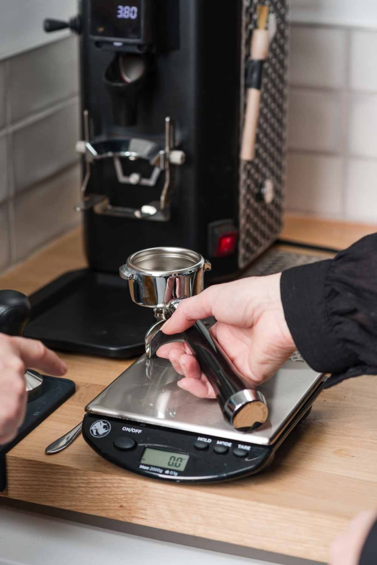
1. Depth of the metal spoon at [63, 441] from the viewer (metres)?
1.043 metres, roughly.
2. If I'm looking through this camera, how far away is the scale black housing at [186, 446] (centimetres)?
I'd estimate 99.5 centimetres.
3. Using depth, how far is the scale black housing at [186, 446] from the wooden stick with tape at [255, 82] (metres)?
Best guess: 0.439 metres.
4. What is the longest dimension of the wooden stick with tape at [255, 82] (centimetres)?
My estimate is 16.0 centimetres.
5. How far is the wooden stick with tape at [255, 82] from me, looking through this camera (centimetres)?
The camera is 126.8 centimetres from the wooden stick with tape at [255, 82].
